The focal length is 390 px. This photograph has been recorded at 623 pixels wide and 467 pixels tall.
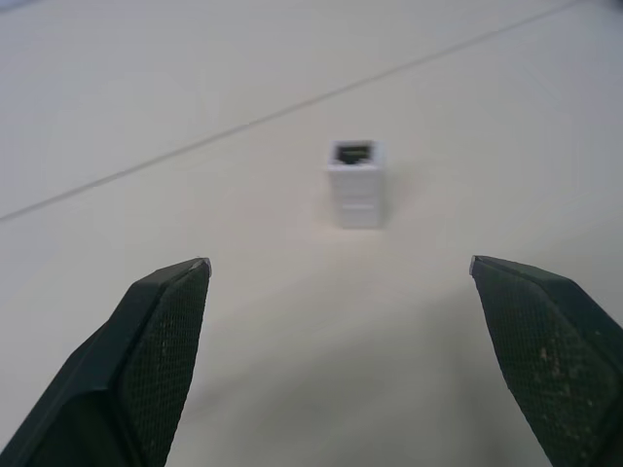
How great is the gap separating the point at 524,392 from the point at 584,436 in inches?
0.61

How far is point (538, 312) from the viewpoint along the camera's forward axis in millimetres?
71

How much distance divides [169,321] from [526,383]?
0.071 m

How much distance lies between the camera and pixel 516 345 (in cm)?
7.9

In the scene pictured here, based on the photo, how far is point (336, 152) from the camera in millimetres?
150

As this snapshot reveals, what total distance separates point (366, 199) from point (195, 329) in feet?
0.288

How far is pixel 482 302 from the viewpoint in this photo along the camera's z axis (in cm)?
9.7

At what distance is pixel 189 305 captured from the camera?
0.279 feet

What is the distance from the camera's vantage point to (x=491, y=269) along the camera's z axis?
9.3 cm

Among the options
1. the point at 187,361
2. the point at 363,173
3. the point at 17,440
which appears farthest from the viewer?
the point at 363,173

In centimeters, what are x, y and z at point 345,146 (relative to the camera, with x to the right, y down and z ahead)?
(1.4, -3.4, 15.1)

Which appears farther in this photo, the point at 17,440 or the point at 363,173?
the point at 363,173

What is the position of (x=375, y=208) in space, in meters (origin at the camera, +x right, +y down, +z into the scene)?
(0.026, -0.010, 0.155)

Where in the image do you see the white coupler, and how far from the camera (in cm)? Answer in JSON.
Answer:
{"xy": [357, 181], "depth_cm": 14.6}

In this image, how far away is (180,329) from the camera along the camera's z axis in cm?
7.8

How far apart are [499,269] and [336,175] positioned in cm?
7.3

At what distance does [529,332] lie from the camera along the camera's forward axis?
7.4cm

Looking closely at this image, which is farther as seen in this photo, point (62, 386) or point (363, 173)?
point (363, 173)
